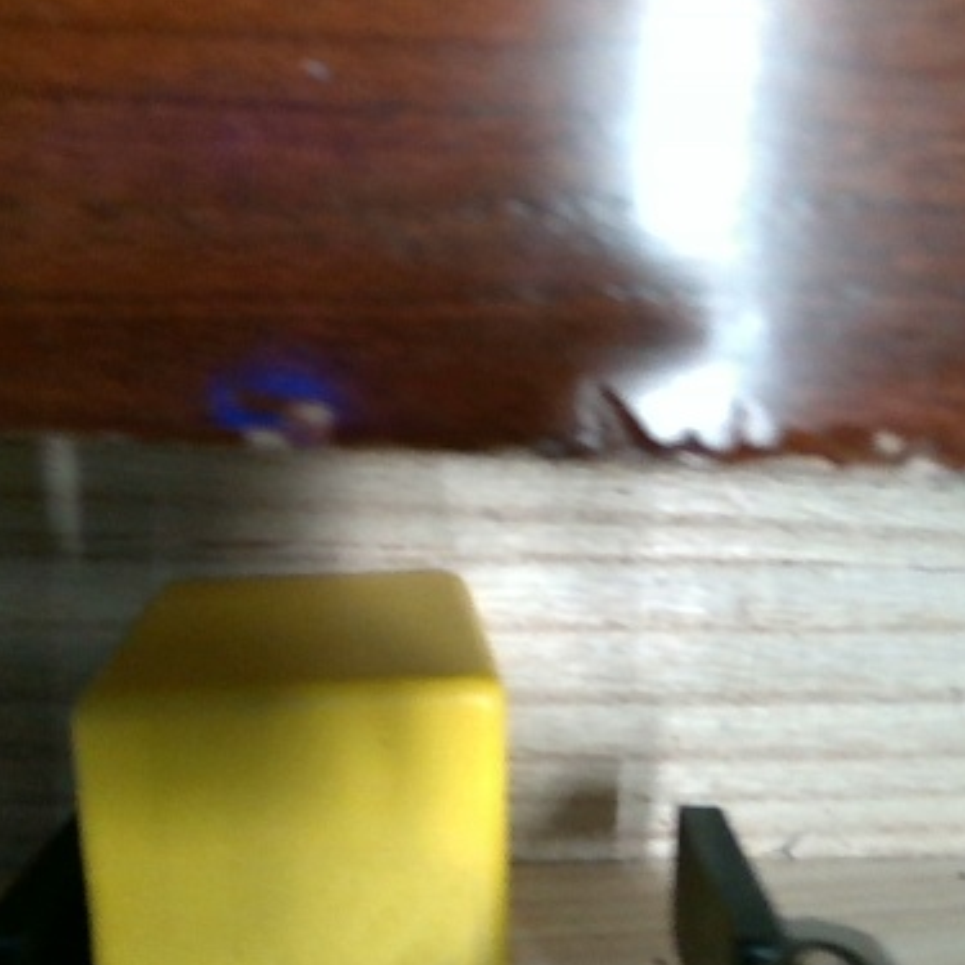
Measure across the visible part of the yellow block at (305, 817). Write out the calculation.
Actual size ≈ 4.4 cm
Edges: (84, 836), (502, 801)
Apparent size = √((502 − 84)² + (836 − 801)²) = 419 px
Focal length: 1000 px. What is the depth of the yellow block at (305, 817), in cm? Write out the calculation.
Distance = focal length × actual size / apparent size = 1000 × 4.4 / 419 = 10.5 cm
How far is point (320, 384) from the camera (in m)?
0.068
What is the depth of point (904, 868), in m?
0.175
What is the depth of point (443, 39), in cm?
6.6
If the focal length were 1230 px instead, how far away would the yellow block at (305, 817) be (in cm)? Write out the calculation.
Distance = focal length × actual size / apparent size = 1230 × 4.4 / 419 = 12.9 cm
